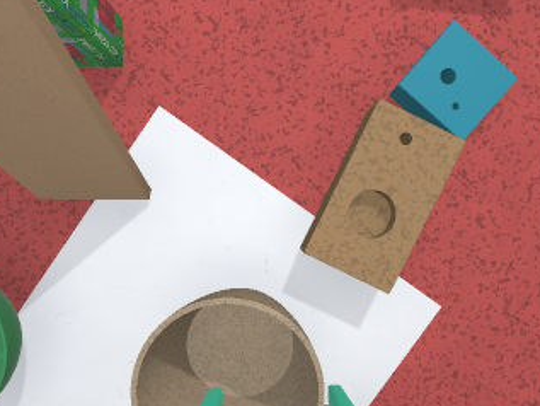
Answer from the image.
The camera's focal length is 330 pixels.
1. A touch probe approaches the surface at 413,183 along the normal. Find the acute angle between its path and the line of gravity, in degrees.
Around 0°.
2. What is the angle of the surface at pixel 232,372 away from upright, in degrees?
Around 90°.
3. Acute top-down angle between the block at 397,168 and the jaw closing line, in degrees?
Around 63°.
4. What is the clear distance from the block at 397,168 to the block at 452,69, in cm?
Around 0.5 cm.
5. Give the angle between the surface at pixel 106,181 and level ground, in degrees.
Around 62°.
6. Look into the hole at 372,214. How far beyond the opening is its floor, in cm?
Around 1.1 cm.
